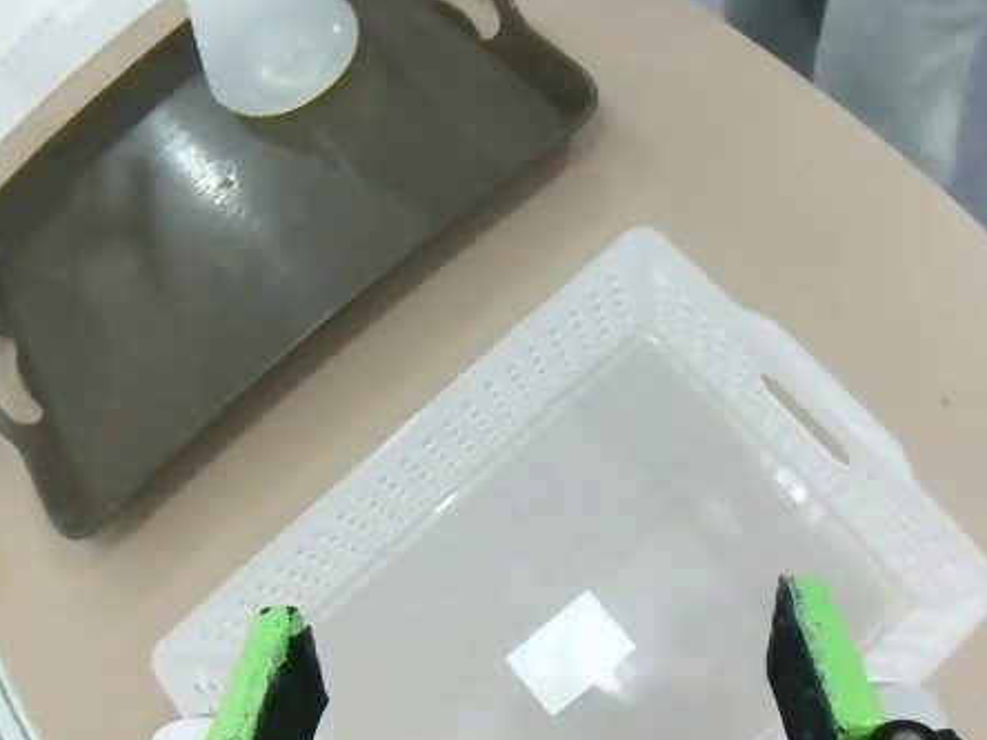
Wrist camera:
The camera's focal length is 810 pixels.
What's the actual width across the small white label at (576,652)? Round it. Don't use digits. two inches
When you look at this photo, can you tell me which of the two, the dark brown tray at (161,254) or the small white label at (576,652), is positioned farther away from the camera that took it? the dark brown tray
